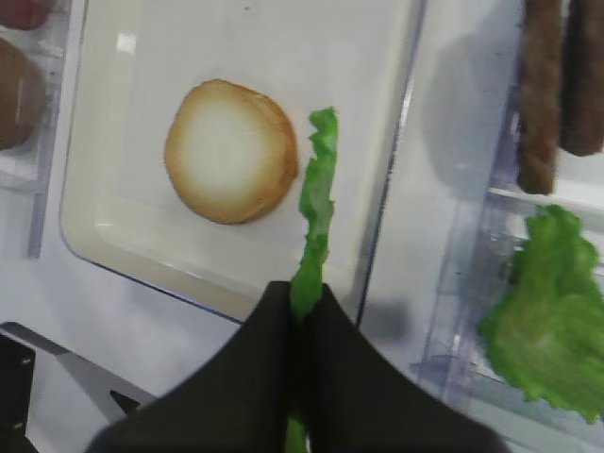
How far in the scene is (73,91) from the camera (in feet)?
1.255

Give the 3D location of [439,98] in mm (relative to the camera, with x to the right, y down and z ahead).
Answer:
(76, -65, 263)

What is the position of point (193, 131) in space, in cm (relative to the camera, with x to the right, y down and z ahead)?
(-7.4, -5.4, 30.8)

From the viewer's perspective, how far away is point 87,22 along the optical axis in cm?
35.0

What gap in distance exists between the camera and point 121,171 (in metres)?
0.364

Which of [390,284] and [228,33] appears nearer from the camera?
[390,284]

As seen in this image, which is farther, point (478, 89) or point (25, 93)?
point (25, 93)

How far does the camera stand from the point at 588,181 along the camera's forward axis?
0.769 feet

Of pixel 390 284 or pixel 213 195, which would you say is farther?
pixel 213 195

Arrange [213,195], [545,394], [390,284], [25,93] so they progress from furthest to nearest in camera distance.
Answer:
[25,93] > [213,195] > [390,284] > [545,394]

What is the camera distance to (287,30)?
297 mm

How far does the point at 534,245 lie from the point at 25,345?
0.435m

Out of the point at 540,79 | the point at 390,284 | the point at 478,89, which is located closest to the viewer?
the point at 540,79

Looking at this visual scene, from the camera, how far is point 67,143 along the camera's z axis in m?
0.359

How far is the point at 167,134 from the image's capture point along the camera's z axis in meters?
0.317

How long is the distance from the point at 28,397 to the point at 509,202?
0.448 metres

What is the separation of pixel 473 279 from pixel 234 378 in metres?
0.215

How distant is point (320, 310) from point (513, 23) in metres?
0.217

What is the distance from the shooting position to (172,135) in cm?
31.5

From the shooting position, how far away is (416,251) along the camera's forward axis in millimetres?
272

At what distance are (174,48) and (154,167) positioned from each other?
0.288ft

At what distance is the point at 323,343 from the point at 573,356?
0.133m

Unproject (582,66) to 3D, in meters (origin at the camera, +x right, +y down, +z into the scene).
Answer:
(0.093, -0.049, 0.156)
